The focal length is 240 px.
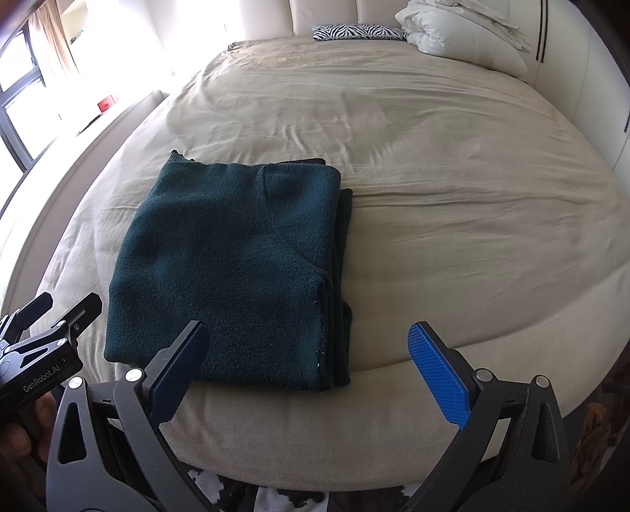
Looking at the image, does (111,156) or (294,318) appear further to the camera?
(111,156)

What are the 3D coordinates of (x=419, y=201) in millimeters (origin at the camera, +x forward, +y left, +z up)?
(260, -132, 60)

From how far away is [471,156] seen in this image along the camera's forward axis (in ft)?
0.991

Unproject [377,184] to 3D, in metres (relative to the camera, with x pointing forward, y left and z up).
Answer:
(0.282, -0.086, 0.084)

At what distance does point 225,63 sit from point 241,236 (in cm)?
120.9

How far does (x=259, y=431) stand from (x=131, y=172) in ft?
1.666

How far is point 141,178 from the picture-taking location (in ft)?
1.182

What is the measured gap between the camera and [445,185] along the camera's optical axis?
0.270m

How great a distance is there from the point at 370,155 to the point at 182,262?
279 mm

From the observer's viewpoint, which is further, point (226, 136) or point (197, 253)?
point (226, 136)

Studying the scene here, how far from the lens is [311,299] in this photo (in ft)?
0.576

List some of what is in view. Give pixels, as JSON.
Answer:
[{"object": "patterned rug", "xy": [315, 496]}]

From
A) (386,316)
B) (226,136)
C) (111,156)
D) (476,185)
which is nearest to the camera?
(386,316)

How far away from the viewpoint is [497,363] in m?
0.150

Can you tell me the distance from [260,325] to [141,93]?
2.033m

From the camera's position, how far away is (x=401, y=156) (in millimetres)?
313

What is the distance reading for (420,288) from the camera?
0.204 m

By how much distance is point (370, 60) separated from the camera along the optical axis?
0.656m
